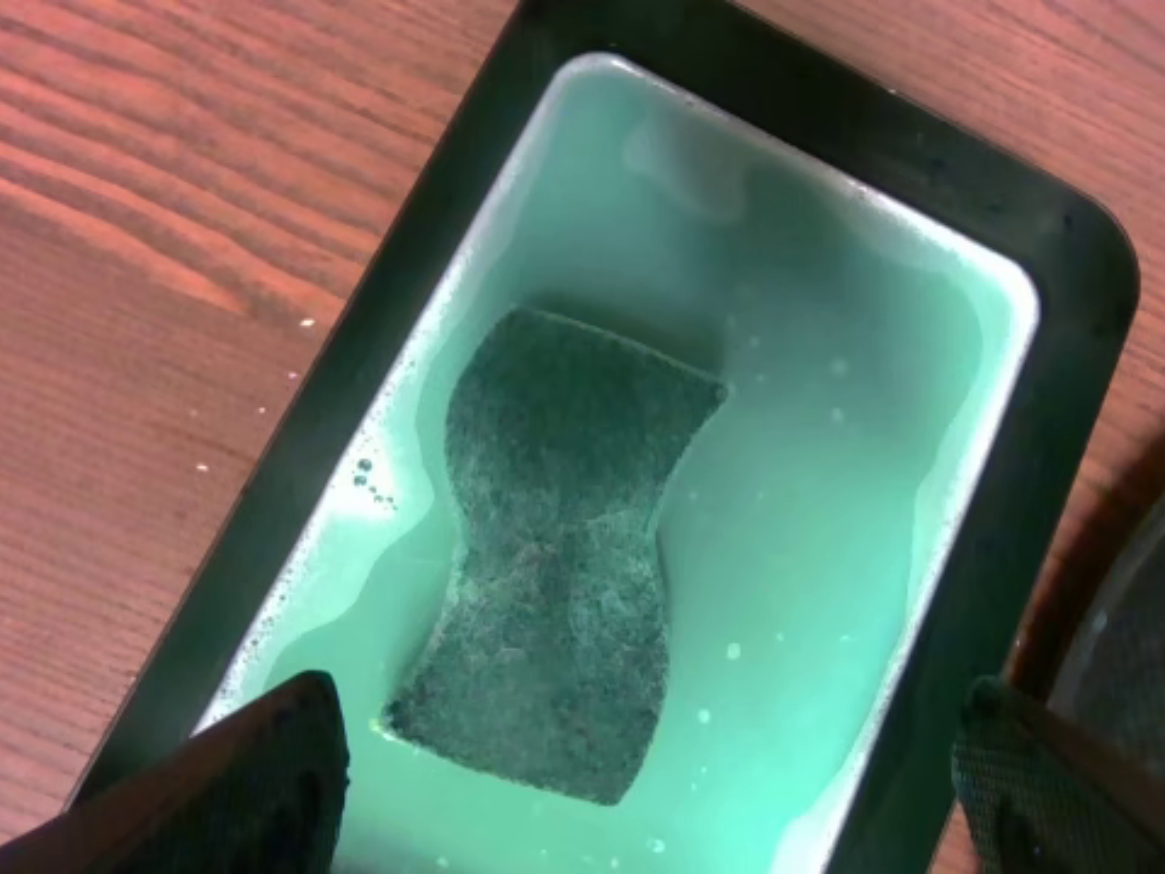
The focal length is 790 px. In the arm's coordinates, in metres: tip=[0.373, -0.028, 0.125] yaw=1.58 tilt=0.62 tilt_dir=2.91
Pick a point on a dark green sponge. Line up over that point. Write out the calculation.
Dark green sponge: pixel (561, 547)
Going straight down, the gripper lands at: (580, 633)
Error right in the picture ≈ -0.005 m
Error up in the picture ≈ 0.020 m
Picture right, in the arm's axes = (cos(yaw), sin(yaw)) = (cos(1.58), sin(1.58)) = (-0.009, 1.000)
Picture up, in the arm's axes = (-sin(yaw), cos(yaw)) = (-1.000, -0.009)
Move = error right × picture right + error up × picture up = -0.005 × (-0.009, 1.000) + 0.020 × (-1.000, -0.009) = (-0.020, -0.005) m
New position = tip + move = (0.373, -0.028) + (-0.020, -0.005) = (0.353, -0.033) m
Length of the move = √((-0.020)² + (-0.005)²) = 0.021 m
Lined up before moving (within 0.02 m)? 0.021 ≥ 0.02, so no
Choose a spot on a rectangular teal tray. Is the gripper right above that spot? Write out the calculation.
Rectangular teal tray: pixel (986, 316)
Going straight down, the gripper lands at: (580, 633)
Error right in the picture ≈ 0.127 m
Error up in the picture ≈ 0.094 m
Picture right, in the arm's axes = (cos(yaw), sin(yaw)) = (cos(1.58), sin(1.58)) = (-0.009, 1.000)
Picture up, in the arm's axes = (-sin(yaw), cos(yaw)) = (-1.000, -0.009)
Move = error right × picture right + error up × picture up = 0.127 × (-0.009, 1.000) + 0.094 × (-1.000, -0.009) = (-0.095, 0.126) m
New position = tip + move = (0.373, -0.028) + (-0.095, 0.126) = (0.278, 0.098) m
Length of the move = √((-0.095)² + 0.126²) = 0.158 m
Lined up (within 0.02 m)? 0.158 ≥ 0.02, so no
